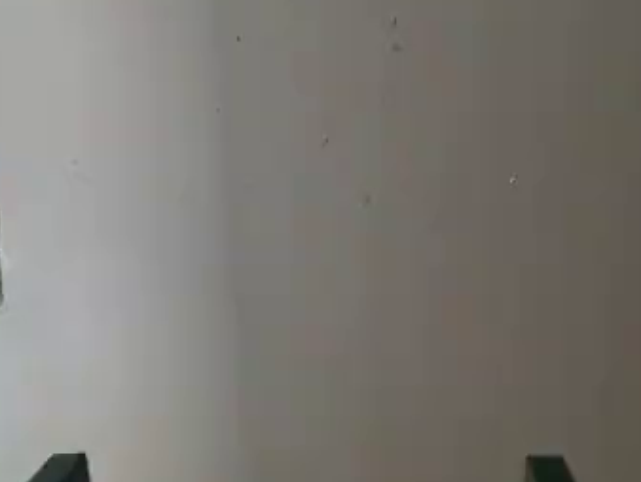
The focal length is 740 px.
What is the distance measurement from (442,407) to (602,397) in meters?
0.128

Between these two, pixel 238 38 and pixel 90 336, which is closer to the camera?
pixel 238 38

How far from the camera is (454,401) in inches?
23.19

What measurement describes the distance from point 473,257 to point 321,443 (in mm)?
192

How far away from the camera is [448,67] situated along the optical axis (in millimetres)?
546

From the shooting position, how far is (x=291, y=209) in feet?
1.865

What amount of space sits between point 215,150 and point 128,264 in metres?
0.113

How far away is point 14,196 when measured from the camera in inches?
22.59

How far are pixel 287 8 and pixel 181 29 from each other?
0.081 metres

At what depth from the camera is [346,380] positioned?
58.9 centimetres

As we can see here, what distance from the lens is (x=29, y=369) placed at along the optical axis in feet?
1.956

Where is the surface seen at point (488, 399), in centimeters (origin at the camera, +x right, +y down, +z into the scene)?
(13.5, 12.6, 58.8)

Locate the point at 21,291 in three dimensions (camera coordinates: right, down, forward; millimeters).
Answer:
(-233, 39, 586)

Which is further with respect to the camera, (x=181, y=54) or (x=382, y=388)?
(x=382, y=388)

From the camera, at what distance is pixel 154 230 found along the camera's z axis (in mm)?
575

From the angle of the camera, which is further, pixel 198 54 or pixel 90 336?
pixel 90 336

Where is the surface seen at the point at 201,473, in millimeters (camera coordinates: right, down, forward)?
(-95, 187, 606)

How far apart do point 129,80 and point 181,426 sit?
0.274 metres

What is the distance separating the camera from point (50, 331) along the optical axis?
591mm

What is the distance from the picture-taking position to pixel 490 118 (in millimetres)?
552

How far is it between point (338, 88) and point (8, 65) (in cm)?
25.0
